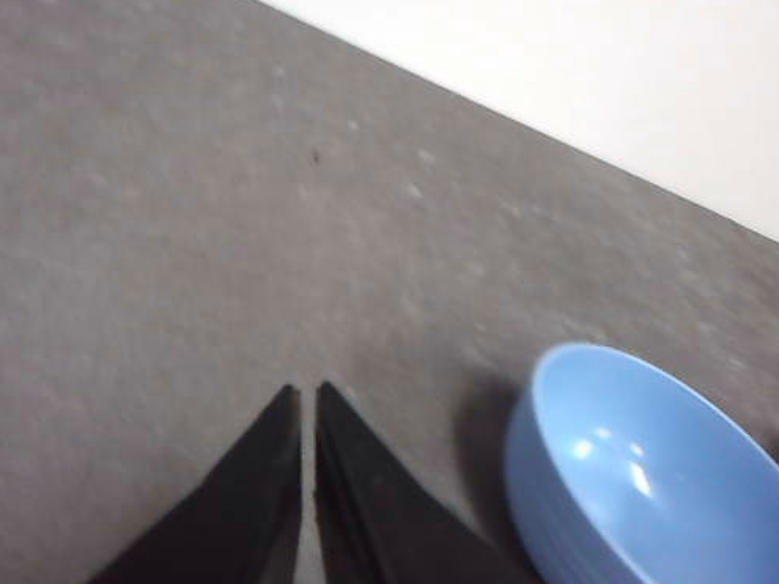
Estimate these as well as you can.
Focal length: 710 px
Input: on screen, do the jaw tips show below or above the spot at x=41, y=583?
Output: Above
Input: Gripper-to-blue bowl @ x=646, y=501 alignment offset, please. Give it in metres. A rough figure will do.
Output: Right by 0.15 m, down by 0.15 m
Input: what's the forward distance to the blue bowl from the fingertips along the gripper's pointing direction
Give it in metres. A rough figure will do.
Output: 0.15 m
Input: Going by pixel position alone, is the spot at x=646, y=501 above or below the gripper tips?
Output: Below
